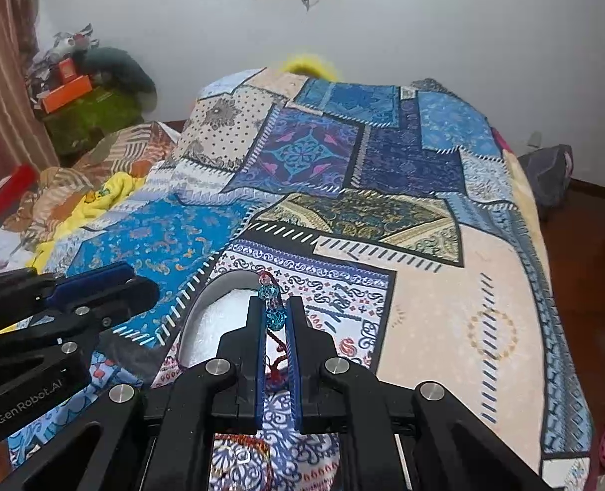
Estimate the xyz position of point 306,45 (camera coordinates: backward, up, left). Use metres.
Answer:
(-1.205, 0.920, -0.042)

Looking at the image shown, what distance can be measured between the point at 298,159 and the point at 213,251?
0.287 metres

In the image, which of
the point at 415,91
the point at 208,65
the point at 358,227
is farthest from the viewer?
the point at 208,65

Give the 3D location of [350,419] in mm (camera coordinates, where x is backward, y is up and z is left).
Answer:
(-65, -42, -12)

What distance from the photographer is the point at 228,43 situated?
1.253m

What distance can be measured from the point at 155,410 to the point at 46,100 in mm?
1731

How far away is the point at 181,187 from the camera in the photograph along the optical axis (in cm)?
49.2

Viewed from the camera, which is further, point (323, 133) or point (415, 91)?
point (415, 91)

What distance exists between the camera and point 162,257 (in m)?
0.329

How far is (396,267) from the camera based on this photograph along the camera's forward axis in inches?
11.66

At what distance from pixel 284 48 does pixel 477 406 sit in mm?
1497

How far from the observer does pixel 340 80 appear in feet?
4.260

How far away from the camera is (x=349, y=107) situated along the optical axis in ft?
2.277

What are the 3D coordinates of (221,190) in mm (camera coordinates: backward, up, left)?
(-503, 93, 137)

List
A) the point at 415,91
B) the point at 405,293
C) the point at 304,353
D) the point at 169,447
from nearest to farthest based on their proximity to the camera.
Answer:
the point at 169,447 < the point at 304,353 < the point at 405,293 < the point at 415,91

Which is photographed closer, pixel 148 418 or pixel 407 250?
pixel 148 418

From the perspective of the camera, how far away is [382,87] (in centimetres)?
73.6

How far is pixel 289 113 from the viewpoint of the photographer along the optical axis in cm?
63.0

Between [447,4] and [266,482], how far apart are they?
1538 millimetres

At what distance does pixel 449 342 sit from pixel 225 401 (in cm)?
22.8

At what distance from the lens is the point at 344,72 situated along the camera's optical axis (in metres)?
1.269

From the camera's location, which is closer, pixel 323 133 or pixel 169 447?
pixel 169 447

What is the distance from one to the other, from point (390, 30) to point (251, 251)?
129.0cm
